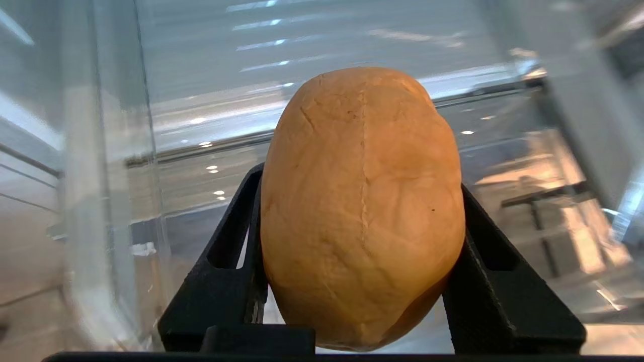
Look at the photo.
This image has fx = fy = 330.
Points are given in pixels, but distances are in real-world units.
distance from the spot at (253, 54) to the spot at (537, 51) = 295 millimeters
the spot at (537, 51) camera depth = 337 millimeters
depth reading for the spot at (214, 55) = 305 millimeters
the spot at (524, 65) ↔ the spot at (564, 140) distance = 92 millimeters
range to the spot at (564, 140) = 336 millimeters
